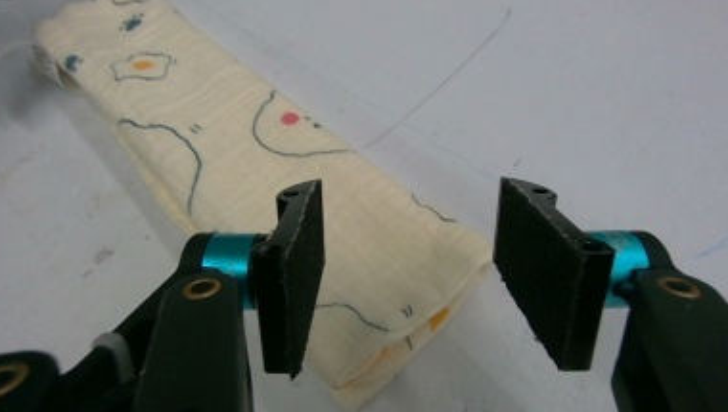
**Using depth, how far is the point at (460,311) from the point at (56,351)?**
approx. 158 mm

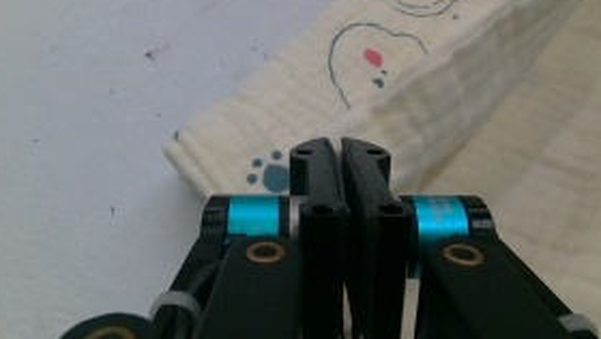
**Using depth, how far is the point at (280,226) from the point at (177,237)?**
approx. 85 mm

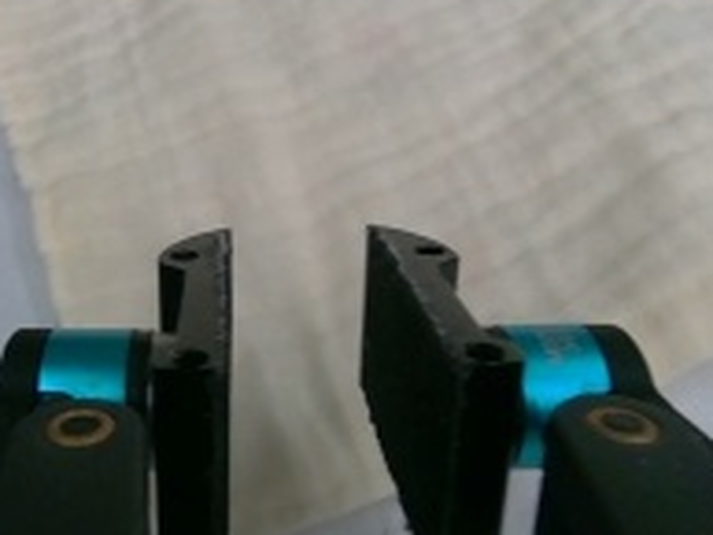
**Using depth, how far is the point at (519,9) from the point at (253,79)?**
approx. 57 mm

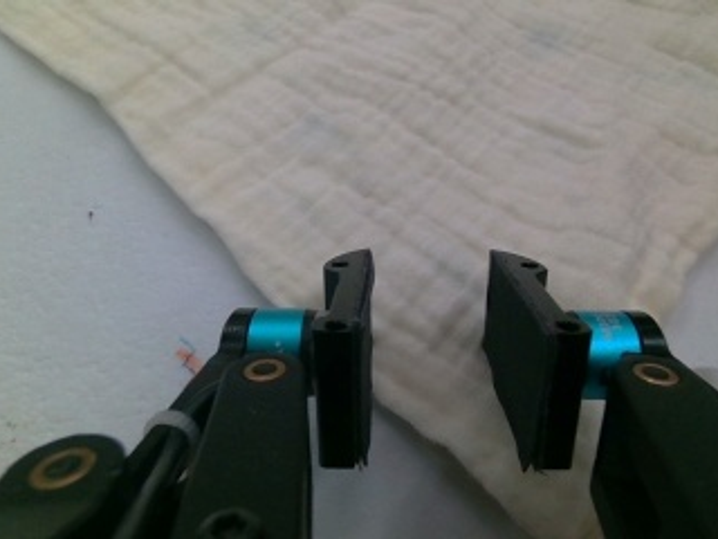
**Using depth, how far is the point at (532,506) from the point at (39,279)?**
approx. 123 mm

